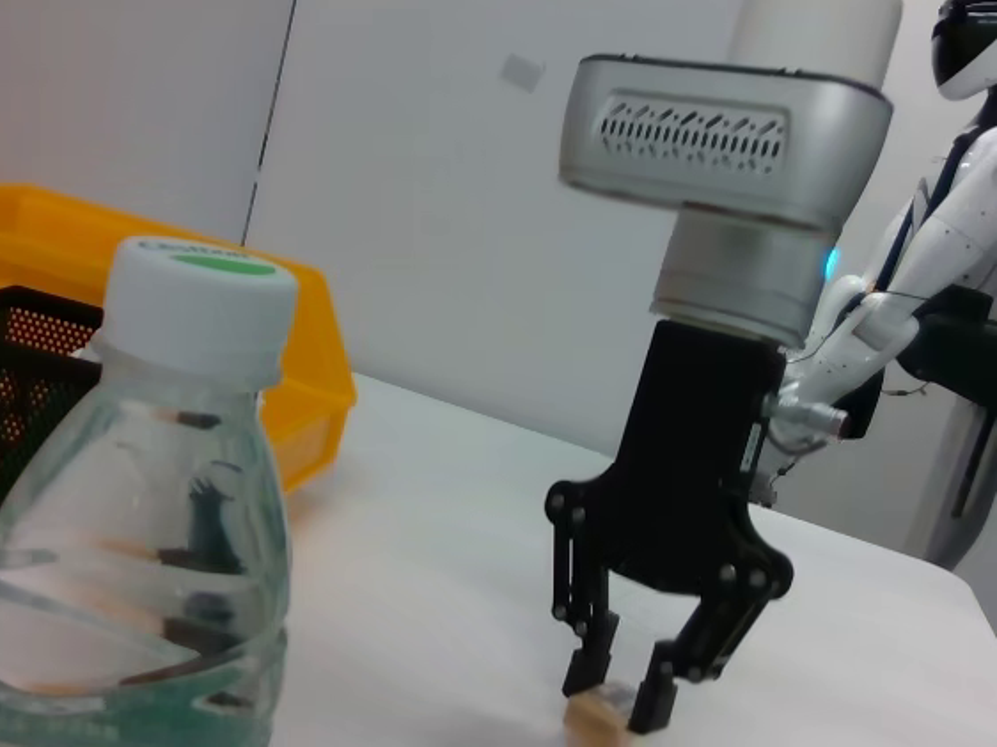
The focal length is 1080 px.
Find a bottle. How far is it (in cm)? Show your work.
Location: (123, 623)
Opposite edges: (14, 486), (285, 523)
Apparent size = sqrt((285 - 14)^2 + (523 - 486)^2) = 274 px
Actual size ≈ 4.7 cm
Depth = focal length * actual size / apparent size = 1080 * 4.7 / 274 = 18.5 cm
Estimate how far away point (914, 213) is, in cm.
203.8
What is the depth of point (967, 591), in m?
0.707
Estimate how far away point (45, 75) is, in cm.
62.3
